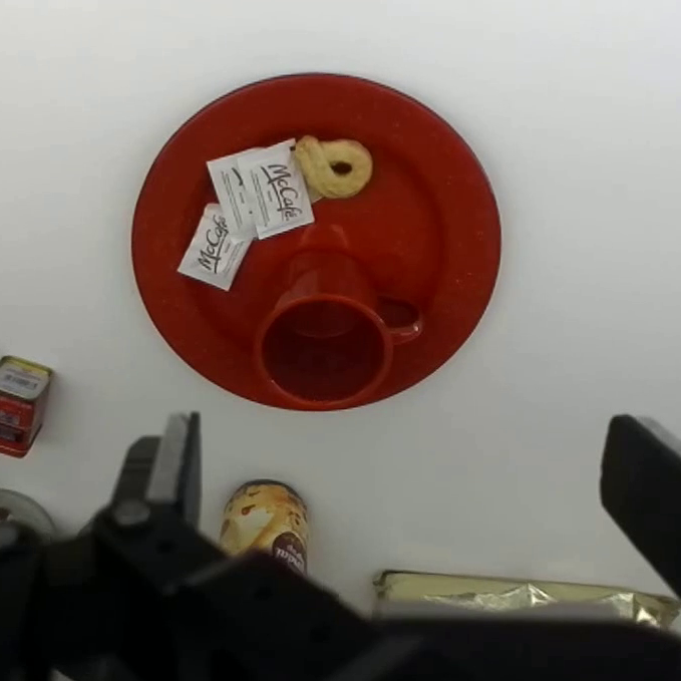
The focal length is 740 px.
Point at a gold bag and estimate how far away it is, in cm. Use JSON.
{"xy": [526, 598], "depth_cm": 67.4}
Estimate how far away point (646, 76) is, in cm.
43.5
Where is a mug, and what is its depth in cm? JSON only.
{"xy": [330, 278], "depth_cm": 47.8}
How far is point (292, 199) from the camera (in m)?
0.486
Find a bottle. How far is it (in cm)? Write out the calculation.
Position in the image: (265, 516)
Edges: (223, 510), (309, 530)
Apparent size = √((309 - 223)² + (530 - 510)²) = 88 px
True size ≈ 7.2 cm
Depth = focal length · true size / apparent size = 740 · 7.2 / 88 = 60.5 cm
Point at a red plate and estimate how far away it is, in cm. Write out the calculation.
Position in the image: (164, 290)
Edges: (132, 241), (499, 241)
Apparent size = 499 - 132 = 367 px
True size ≈ 24.6 cm
Depth = focal length · true size / apparent size = 740 · 24.6 / 367 = 49.6 cm
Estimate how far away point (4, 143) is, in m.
0.495
